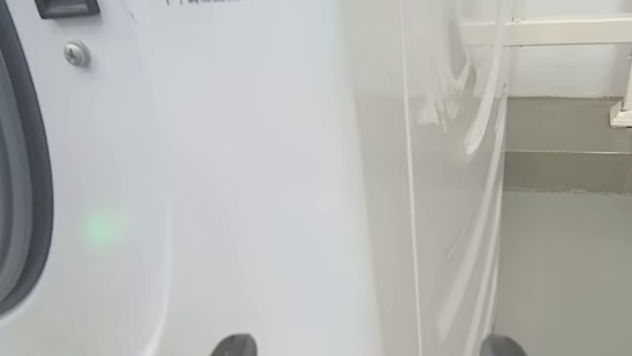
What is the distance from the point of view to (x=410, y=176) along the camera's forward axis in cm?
19.7

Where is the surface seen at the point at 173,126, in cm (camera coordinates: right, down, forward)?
(-4.2, -1.4, 17.2)

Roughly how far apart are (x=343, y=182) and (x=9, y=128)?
0.138 metres

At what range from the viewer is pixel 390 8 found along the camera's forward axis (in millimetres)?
161

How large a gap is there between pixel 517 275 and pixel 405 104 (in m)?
0.643

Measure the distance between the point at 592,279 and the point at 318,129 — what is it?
0.702 m

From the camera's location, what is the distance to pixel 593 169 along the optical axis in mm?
893

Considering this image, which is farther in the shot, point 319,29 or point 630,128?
point 630,128

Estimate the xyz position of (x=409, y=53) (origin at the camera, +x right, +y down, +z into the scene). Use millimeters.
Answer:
(29, -38, 181)

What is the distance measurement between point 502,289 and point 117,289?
0.593 metres

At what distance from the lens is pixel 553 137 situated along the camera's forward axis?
0.931 metres

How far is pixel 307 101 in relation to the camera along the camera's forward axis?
15.3 centimetres

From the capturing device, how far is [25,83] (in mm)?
212

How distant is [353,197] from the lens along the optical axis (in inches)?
6.38

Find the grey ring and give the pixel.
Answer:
(12, 135)

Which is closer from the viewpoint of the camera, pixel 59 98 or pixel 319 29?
pixel 319 29

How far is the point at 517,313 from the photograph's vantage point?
0.686 m

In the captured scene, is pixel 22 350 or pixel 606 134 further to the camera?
pixel 606 134
